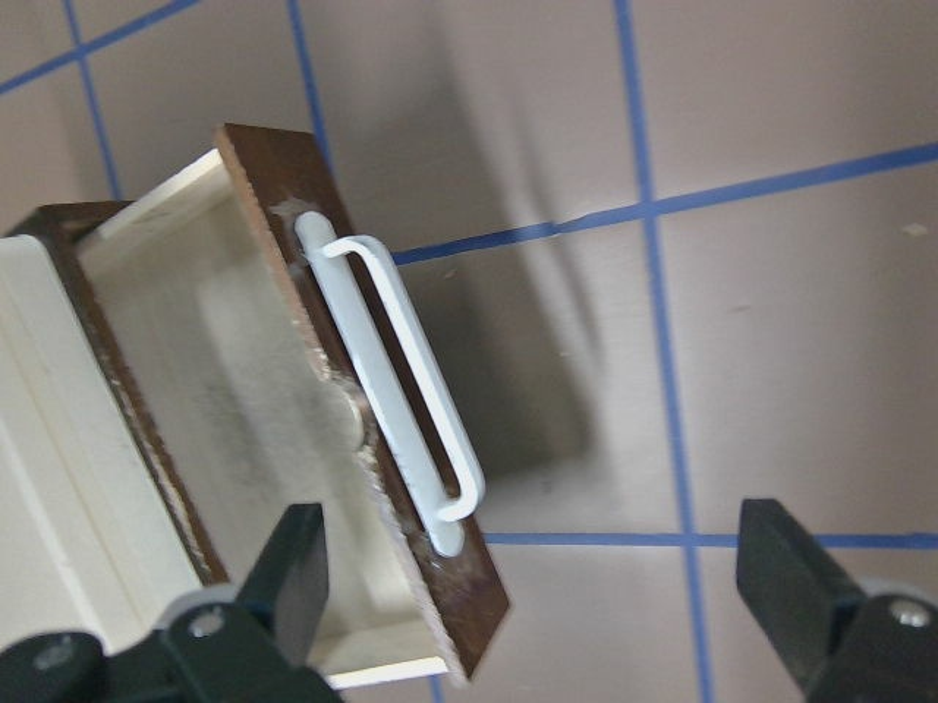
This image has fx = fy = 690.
Query: Rotating the image by a half turn, which half holds the white handle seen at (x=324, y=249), right or left?
Result: right
Query: Should a person facing the camera turn left to look at the drawer seen at (x=202, y=315)?
Result: no
Query: If this photo were flipped horizontally, which side would the white handle be on, left or right?
Result: right
